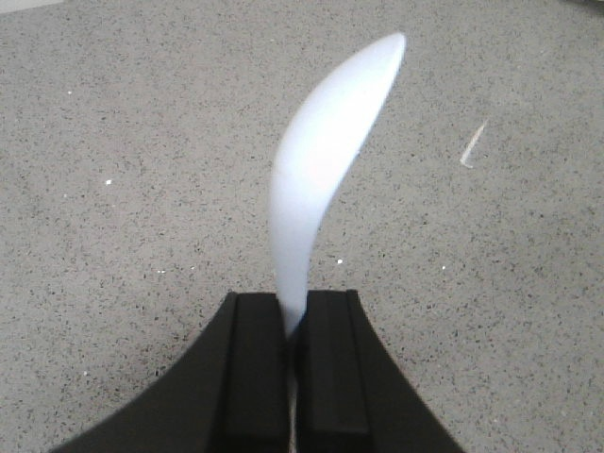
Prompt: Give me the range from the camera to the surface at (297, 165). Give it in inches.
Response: I'd estimate 4.2 in.

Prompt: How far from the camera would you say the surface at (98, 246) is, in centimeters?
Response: Around 37.6 cm.

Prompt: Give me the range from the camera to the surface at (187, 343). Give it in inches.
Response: The depth is 13.5 in.

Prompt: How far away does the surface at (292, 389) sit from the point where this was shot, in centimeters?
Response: Estimated at 9.0 cm.

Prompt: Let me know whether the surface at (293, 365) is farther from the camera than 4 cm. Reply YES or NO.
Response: YES

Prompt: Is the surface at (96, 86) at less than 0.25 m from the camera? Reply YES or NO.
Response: NO

